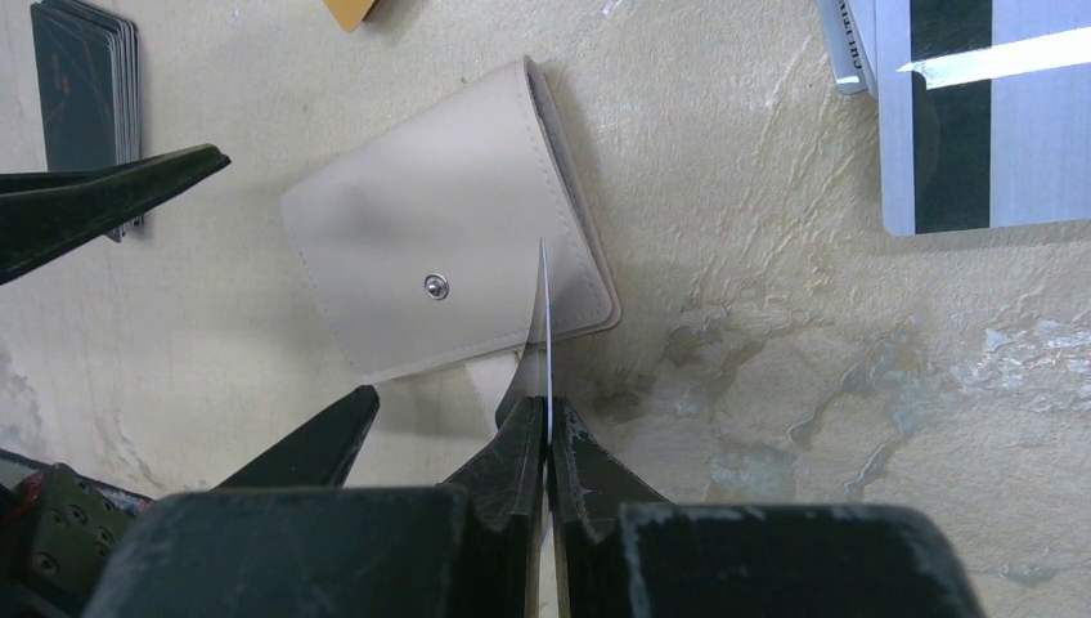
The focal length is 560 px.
- The beige card holder seen at column 438, row 202: how wide in cm?
- 7.3 centimeters
- How much distance separates the camera from the beige card holder seen at column 438, row 202 in cm?
- 16.6 centimeters
